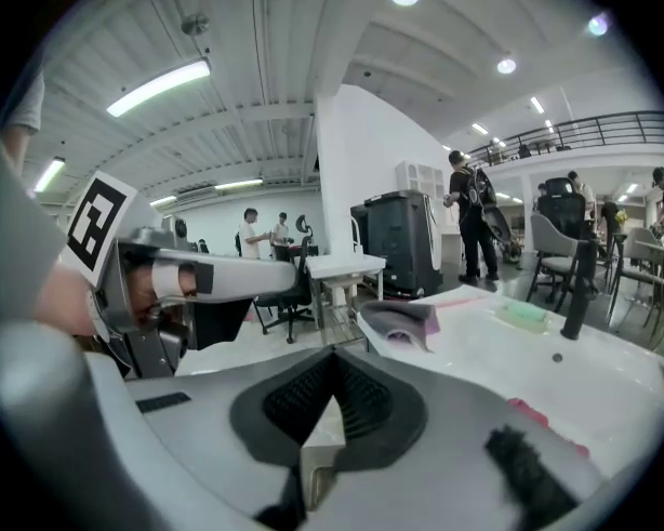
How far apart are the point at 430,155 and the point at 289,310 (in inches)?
149.89

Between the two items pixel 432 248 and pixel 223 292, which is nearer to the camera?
pixel 223 292

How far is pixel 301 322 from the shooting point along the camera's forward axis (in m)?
1.855

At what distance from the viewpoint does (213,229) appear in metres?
4.108

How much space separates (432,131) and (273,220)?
7005 mm

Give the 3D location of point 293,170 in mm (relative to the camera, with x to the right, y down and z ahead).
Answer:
(-993, -2436, 3791)

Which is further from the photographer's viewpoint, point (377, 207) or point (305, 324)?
point (305, 324)

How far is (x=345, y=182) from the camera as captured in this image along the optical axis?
1.534m

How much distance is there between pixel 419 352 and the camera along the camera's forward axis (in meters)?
0.230

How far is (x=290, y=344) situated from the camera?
1.454 meters

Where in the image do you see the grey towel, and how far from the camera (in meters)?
(404,313), 0.306 meters

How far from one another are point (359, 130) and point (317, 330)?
301.4 centimetres

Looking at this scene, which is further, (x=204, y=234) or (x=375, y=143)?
(x=204, y=234)

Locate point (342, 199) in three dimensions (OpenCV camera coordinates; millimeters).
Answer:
(99, -657, 1551)

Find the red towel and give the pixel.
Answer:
(540, 416)

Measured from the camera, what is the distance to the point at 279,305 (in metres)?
1.499

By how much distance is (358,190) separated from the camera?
232.9 centimetres

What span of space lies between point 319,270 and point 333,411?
0.841 metres

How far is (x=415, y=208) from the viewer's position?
1291mm
